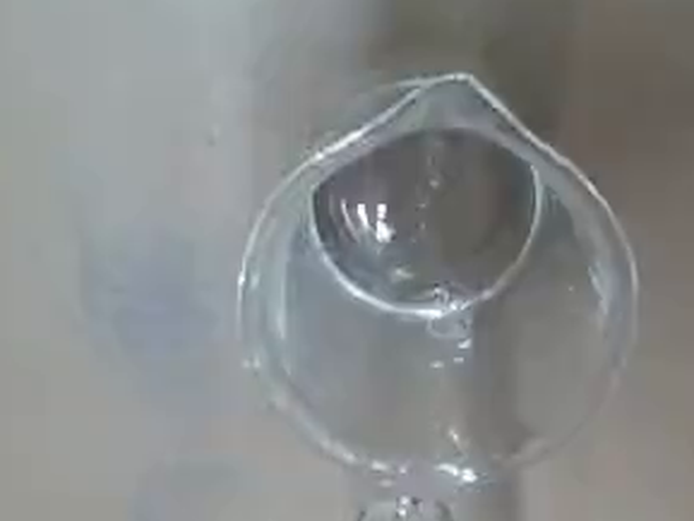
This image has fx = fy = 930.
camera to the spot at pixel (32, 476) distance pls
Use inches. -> ~12.2 inches
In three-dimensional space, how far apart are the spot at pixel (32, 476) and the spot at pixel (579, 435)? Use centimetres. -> ~17.6 centimetres
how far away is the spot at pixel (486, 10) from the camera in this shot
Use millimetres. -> ~256 millimetres
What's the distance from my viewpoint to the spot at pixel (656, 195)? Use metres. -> ~0.269 metres
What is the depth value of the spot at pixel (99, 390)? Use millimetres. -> ~298 millimetres
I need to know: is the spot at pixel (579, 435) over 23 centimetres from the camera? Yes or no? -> yes
